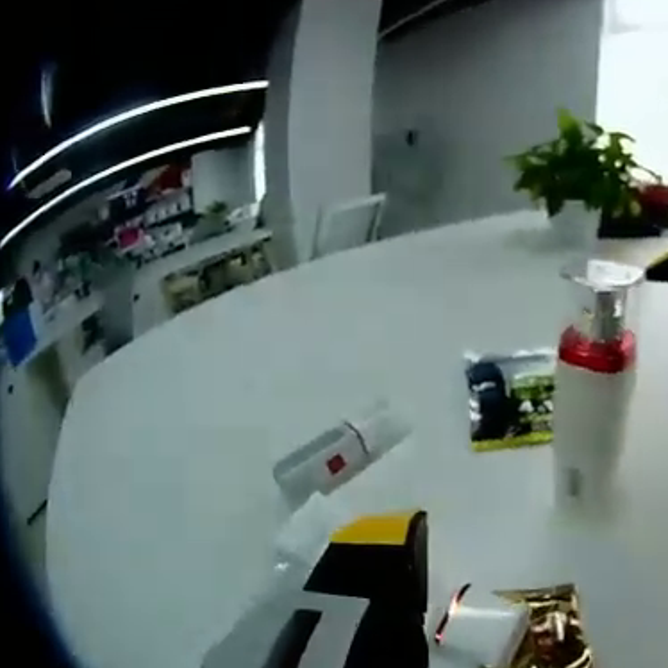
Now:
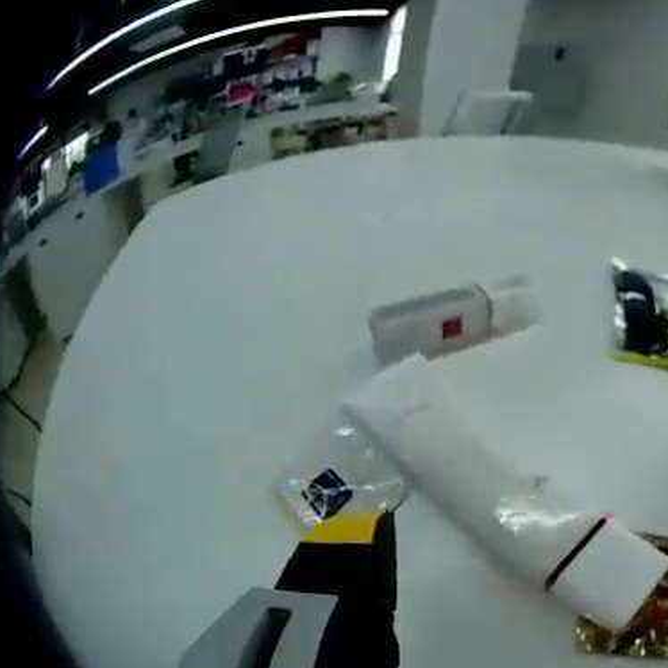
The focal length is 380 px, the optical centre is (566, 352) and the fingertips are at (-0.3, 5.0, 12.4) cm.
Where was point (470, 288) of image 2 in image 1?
[341, 427]
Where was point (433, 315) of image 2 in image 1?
[318, 458]
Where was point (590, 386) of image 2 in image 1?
[457, 481]
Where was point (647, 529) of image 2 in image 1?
[518, 586]
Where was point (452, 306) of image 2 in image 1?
[331, 447]
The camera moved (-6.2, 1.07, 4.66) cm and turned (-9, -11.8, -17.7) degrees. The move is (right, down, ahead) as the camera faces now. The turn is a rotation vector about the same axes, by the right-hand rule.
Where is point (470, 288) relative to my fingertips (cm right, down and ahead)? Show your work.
Match in image 1: (341, 427)
Lens distortion: too large to triangulate
Depth by eye ≈ 25.8 cm
Right of the camera ≈ -6.7 cm
Down from the camera ≈ -4.5 cm
From the fingertips = (right, down, depth) - fingertips = (-6.7, -4.5, 25.8) - (-0.3, 5.0, 12.4) = (-6.4, -9.5, 13.4) cm
Between the fingers? no
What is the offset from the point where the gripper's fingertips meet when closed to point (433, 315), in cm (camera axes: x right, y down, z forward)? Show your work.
Match in image 1: (318, 458)
Lens distortion: too large to triangulate
Depth by eye ≈ 23.2 cm
Right of the camera ≈ -8.5 cm
Down from the camera ≈ -2.4 cm
From the fingertips = (right, down, depth) - fingertips = (-8.5, -2.4, 23.2) - (-0.3, 5.0, 12.4) = (-8.2, -7.4, 10.8) cm
Between the fingers? no
